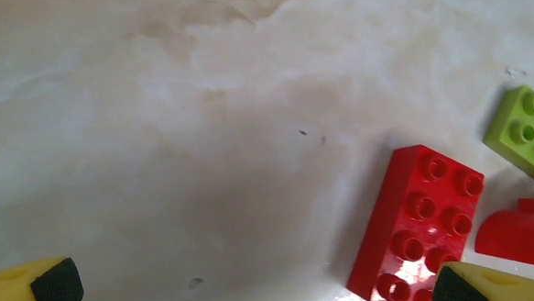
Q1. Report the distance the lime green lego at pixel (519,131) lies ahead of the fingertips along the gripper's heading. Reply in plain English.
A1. 7.5 cm more.

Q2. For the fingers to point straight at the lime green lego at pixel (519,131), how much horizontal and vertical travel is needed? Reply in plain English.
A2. Correction is 11.6 cm right and 0.9 cm up.

